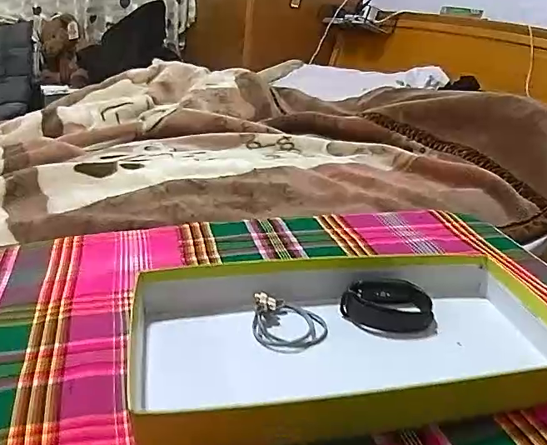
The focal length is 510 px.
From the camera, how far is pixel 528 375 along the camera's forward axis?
0.256 metres

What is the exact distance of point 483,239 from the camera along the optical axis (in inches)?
20.81

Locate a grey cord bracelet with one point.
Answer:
[290,329]

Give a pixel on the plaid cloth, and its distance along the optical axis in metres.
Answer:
(14, 422), 0.248 metres

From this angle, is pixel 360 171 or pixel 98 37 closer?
pixel 360 171

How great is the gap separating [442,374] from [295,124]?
41.56 inches

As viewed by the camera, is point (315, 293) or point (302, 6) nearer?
point (315, 293)

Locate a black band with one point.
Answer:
[389, 306]

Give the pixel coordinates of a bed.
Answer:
[181,147]

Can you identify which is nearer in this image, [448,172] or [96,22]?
[448,172]

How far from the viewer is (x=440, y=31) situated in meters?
1.716

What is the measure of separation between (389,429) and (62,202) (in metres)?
0.660

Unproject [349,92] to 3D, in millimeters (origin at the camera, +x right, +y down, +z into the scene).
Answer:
(232, -426, 1617)

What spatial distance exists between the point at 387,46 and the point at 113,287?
1834mm

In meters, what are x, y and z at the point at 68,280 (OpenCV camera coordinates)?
(-0.175, 0.042, 0.410)

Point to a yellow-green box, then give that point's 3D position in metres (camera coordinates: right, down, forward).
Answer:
(347, 418), at (0.036, 0.098, 0.240)

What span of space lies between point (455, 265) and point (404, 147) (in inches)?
29.77

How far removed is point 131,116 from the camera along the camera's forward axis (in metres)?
1.342

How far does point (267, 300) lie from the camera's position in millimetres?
354

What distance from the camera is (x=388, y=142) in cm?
113.3

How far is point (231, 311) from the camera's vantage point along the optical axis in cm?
36.4

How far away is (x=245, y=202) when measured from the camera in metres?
0.783
